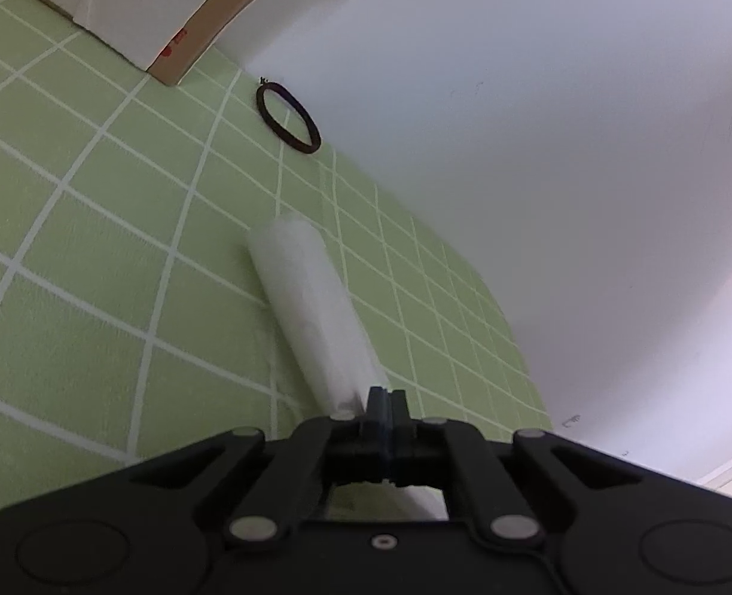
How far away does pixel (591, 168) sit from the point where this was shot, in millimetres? I'd say 425 mm.
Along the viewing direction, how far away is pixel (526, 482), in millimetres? The camera is 78 mm from pixel (526, 482).
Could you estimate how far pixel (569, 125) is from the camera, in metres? Roughly 0.391 m from the viewpoint.
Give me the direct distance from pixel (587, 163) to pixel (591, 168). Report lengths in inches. 0.4 in
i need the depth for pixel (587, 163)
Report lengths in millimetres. 421 mm from the camera.
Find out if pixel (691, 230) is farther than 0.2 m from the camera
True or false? True
